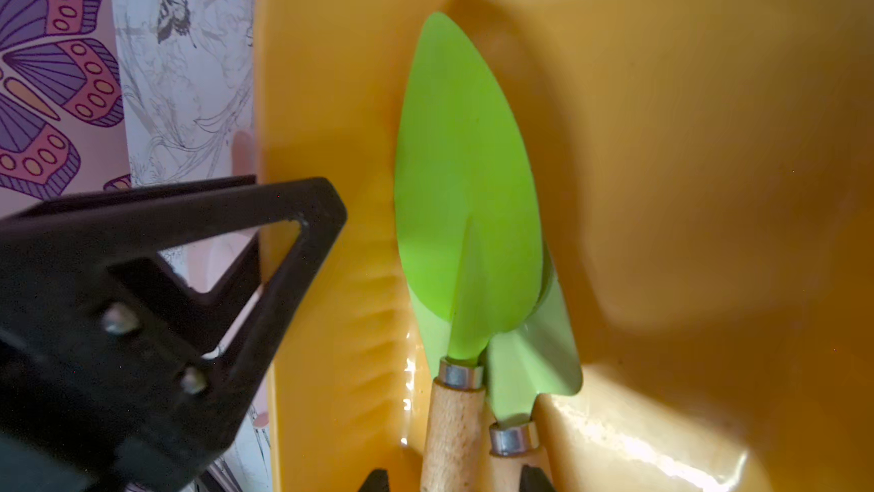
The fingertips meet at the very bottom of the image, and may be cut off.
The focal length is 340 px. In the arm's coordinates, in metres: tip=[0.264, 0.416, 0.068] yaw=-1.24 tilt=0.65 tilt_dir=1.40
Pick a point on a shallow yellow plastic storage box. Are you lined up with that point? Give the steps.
Shallow yellow plastic storage box: pixel (733, 129)
Spot straight below the gripper: (516, 424)
Gap right in the image ≈ 0.055 m
Gap up in the image ≈ 0.091 m
Image right, in the arm's axes = (cos(yaw), sin(yaw)) = (cos(-1.24), sin(-1.24)) = (0.325, -0.946)
Image up, in the arm's axes = (-sin(yaw), cos(yaw)) = (0.946, 0.325)
Move = gap right × image right + gap up × image up = 0.055 × (0.325, -0.946) + 0.091 × (0.946, 0.325) = (0.104, -0.022) m
Goal = tip + move = (0.264, 0.416) + (0.104, -0.022) = (0.368, 0.394) m
Distance to move = √(0.104² + (-0.022)²) = 0.106 m
Lined up (within 0.02 m)? 0.106 ≥ 0.02, so no
